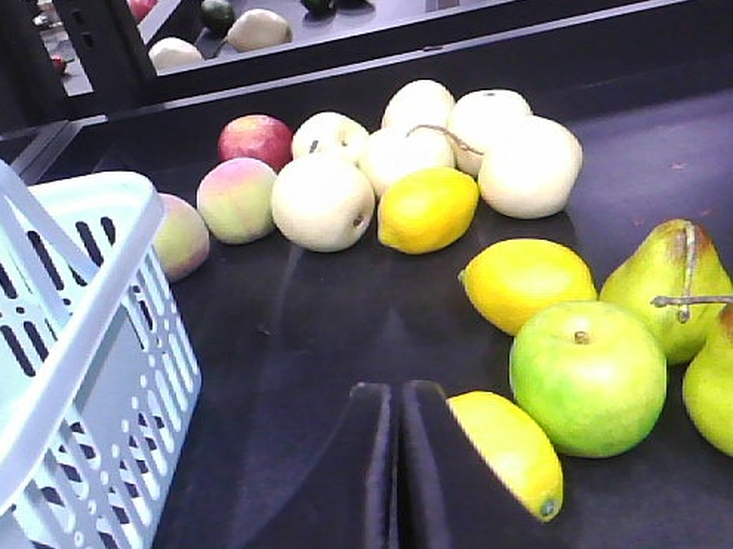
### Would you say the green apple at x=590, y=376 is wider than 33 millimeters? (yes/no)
Yes.

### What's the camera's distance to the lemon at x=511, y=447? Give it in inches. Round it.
14 inches.

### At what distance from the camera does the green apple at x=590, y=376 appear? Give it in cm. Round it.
36 centimeters.

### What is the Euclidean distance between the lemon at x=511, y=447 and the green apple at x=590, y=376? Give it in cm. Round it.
5 centimeters.

